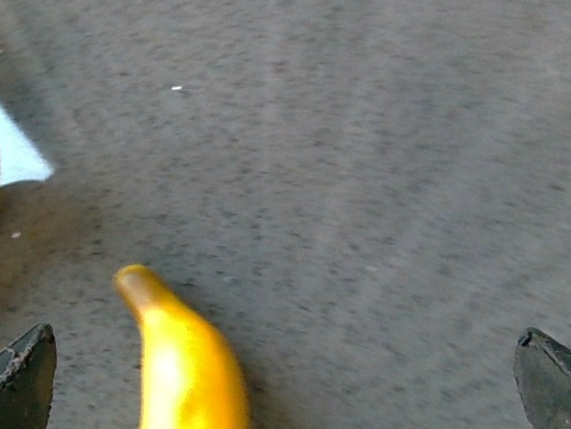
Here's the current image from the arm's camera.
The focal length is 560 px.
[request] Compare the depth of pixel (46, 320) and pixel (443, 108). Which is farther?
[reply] Pixel (443, 108)
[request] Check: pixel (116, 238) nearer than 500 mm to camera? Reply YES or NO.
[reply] YES
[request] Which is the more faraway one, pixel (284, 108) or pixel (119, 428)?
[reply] Pixel (284, 108)
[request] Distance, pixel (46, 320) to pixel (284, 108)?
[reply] 147 mm
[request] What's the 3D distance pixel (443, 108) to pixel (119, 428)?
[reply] 206 mm
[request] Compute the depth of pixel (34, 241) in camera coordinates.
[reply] 244 mm
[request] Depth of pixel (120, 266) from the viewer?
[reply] 240 mm
